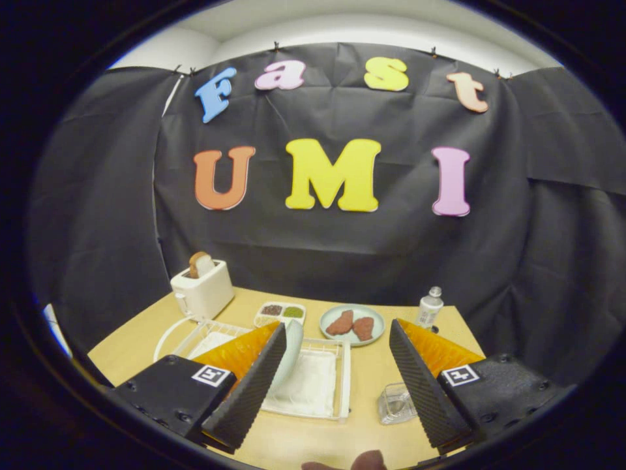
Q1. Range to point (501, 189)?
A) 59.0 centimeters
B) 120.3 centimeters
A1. A) 59.0 centimeters

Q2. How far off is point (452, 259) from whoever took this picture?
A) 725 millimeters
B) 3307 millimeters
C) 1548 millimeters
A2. A) 725 millimeters

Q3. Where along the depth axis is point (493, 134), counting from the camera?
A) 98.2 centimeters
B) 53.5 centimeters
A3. B) 53.5 centimeters

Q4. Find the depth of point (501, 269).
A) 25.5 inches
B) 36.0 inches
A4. A) 25.5 inches

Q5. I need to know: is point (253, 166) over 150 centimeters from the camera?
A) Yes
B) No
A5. B) No

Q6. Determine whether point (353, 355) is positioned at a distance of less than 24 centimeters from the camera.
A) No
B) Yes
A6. A) No

